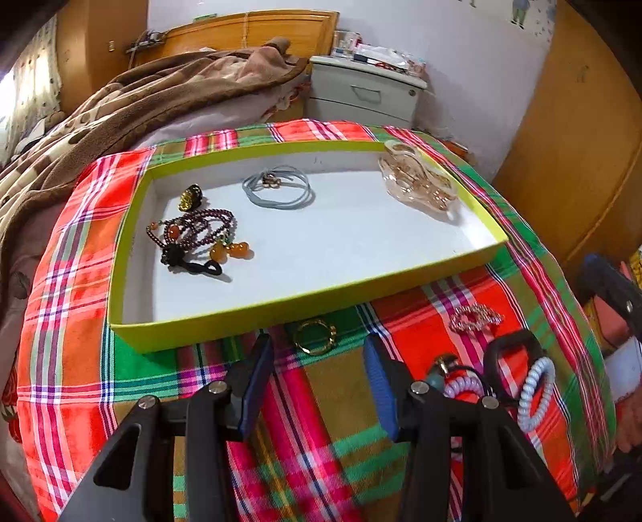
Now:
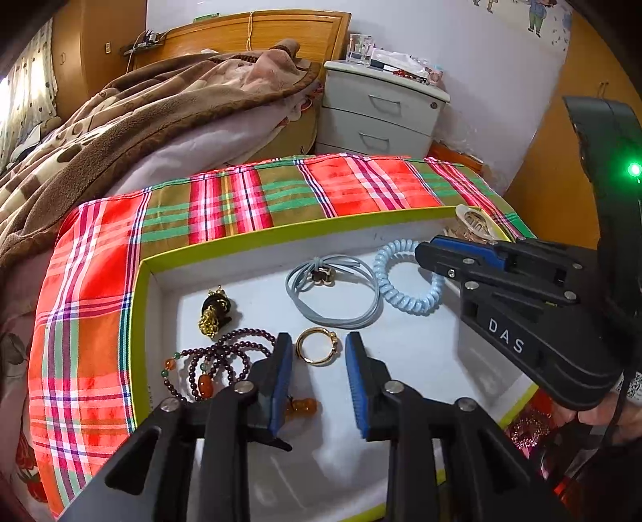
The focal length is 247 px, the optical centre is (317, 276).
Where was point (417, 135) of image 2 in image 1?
[397, 120]
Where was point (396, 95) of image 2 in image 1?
[376, 84]
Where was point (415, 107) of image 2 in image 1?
[395, 95]
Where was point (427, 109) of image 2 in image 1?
[406, 96]
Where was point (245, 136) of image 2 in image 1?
[237, 119]
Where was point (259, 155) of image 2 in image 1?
hidden
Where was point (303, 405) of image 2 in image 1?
[238, 247]
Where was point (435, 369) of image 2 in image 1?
[355, 241]
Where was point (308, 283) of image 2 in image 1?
[260, 187]
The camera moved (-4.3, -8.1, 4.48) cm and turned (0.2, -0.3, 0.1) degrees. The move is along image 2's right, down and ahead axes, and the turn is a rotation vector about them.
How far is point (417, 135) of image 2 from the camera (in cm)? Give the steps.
In image 1: (397, 120)
Lens distortion: too large to triangulate
Depth ≈ 66.4 cm
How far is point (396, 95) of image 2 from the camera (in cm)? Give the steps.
In image 1: (376, 84)
Lens distortion: too large to triangulate
Depth ≈ 58.2 cm
